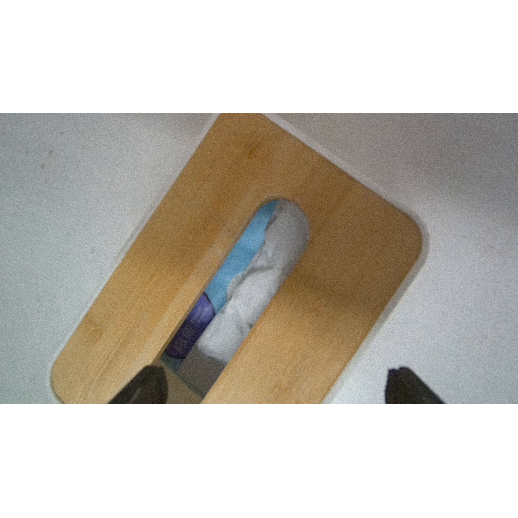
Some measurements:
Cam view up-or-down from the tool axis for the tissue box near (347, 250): up
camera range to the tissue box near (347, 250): 133 mm
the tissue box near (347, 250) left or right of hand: right
